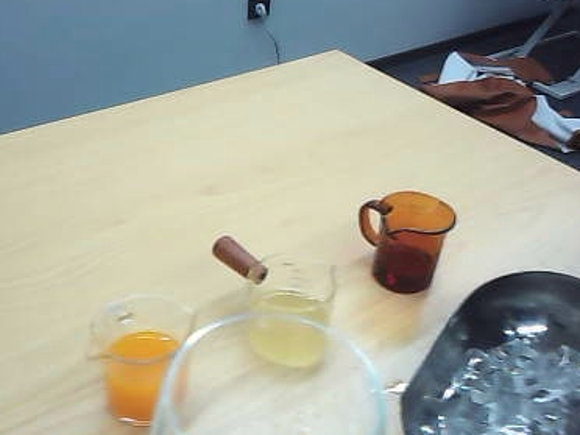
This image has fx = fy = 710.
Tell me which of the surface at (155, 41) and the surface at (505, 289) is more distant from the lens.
the surface at (155, 41)
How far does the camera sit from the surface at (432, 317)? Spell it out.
fifty-four centimetres
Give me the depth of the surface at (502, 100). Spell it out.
two hundred fifty-seven centimetres
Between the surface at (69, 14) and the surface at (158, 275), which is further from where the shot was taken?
the surface at (69, 14)
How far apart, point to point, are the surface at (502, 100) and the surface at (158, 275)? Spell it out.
two hundred twenty-four centimetres
